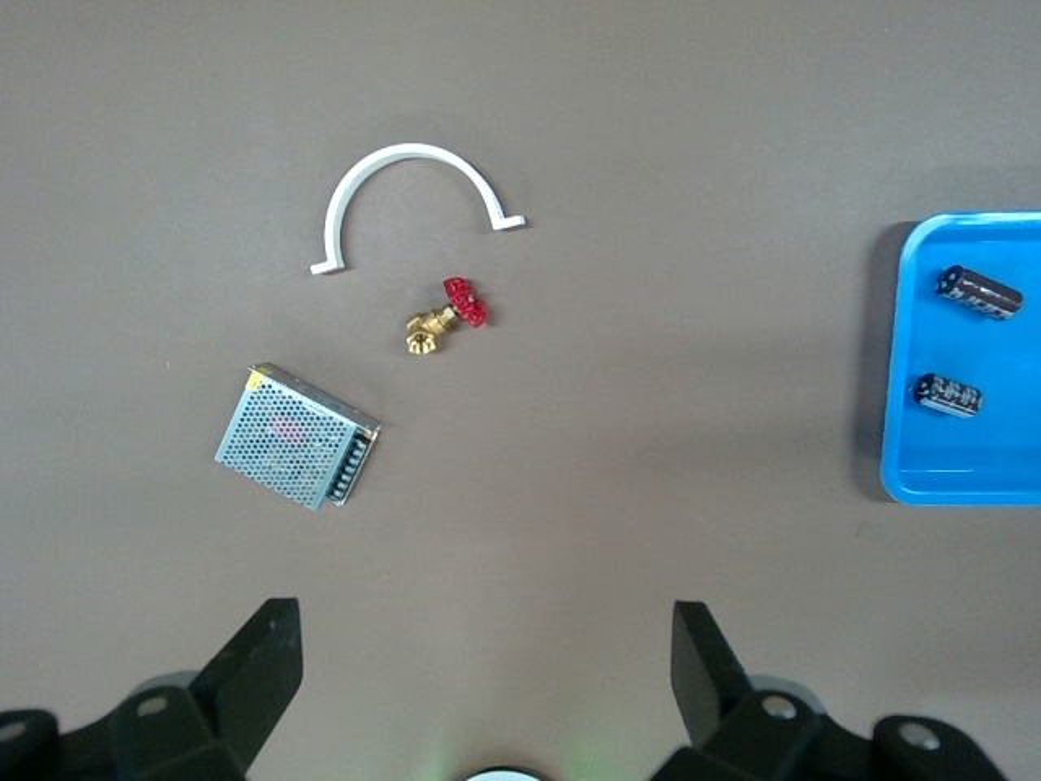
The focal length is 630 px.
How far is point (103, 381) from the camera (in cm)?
62.8
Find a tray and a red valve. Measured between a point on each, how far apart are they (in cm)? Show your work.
Tray: pixel (940, 459), depth: about 60.5 cm
Red valve: pixel (464, 300), depth: about 55.6 cm
Difference across the image: about 47.9 cm
Depth difference = 60.5 - 55.6 = 4.9 cm
Total distance = sqrt(difference across the image^2 + depth difference^2) = sqrt(47.9^2 + 4.9^2) = 48.1 cm
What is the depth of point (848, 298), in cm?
58.2
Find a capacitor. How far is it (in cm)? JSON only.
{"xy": [940, 394], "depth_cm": 56.1}
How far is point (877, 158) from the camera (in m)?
0.56
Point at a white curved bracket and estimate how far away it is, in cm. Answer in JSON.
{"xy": [381, 158], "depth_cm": 55.9}
